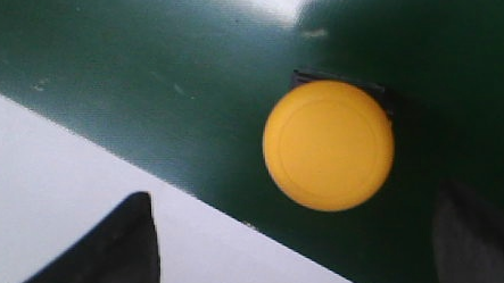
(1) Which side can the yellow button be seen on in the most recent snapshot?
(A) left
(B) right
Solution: B
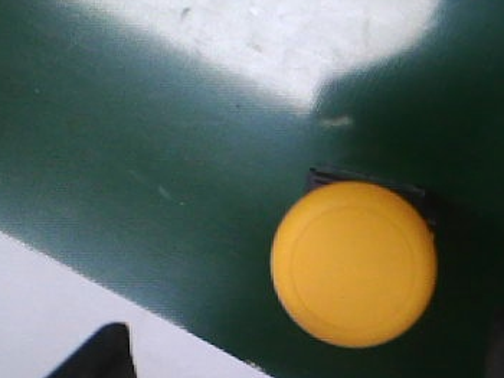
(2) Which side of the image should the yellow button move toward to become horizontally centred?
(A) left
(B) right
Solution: A
